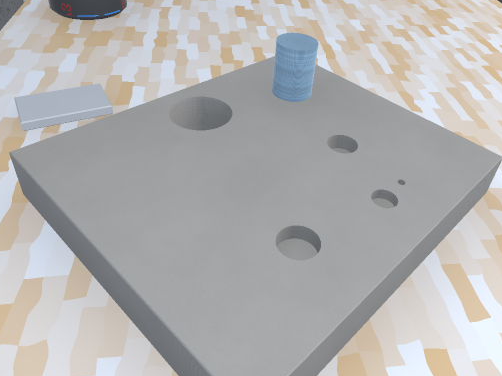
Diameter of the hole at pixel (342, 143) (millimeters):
19
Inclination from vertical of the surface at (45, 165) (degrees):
90
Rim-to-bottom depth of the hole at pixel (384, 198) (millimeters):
6
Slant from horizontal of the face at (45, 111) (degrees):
0
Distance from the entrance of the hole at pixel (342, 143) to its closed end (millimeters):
10
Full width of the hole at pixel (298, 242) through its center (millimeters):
21
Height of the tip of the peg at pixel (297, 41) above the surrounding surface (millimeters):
37
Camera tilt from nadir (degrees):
48
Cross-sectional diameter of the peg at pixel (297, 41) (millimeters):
28
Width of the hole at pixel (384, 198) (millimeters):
14
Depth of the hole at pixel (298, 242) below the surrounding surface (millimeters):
9
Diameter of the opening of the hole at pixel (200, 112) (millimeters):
39
